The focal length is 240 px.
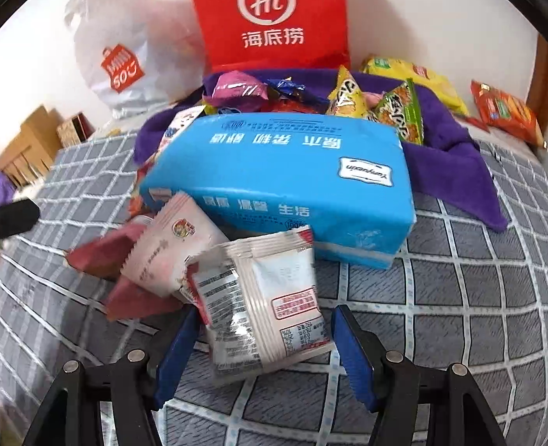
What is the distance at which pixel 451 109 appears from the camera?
0.276 m

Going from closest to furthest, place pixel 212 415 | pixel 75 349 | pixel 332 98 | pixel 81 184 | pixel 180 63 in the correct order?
pixel 212 415
pixel 75 349
pixel 332 98
pixel 81 184
pixel 180 63

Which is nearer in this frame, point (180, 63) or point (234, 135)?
point (234, 135)

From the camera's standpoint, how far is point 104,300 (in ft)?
0.450

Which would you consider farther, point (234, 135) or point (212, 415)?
point (234, 135)

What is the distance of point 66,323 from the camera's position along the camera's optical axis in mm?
125

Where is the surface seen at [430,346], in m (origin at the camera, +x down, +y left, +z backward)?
(0.066, -0.090, -0.101)

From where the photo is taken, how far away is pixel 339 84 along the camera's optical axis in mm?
198

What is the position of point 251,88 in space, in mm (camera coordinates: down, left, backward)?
(-132, 21, -208)

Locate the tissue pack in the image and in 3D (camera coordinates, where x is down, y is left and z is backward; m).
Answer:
[281,184], at (-0.018, -0.004, -0.112)

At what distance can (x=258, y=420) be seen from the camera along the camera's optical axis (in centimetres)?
8.3

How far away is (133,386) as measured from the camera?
4.9 cm

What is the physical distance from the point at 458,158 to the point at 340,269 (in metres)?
0.134

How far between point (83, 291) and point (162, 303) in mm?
109

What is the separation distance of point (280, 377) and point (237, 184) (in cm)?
9.9

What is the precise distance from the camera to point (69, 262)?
109 mm

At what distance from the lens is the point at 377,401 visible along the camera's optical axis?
53mm

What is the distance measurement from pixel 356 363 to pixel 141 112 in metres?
0.512
